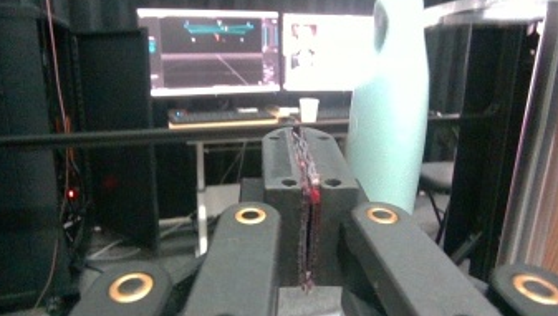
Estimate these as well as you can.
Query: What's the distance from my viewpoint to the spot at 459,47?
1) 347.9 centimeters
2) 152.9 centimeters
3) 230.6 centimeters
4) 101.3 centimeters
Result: 3)
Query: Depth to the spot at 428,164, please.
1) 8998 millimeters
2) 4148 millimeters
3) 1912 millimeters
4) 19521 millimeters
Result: 3)
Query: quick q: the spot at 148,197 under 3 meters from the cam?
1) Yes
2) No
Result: 1)
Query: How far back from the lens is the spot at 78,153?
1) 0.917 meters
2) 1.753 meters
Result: 2)
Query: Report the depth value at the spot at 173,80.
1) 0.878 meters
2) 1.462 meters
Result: 2)
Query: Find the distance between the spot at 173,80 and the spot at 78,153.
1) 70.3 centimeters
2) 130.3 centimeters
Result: 1)
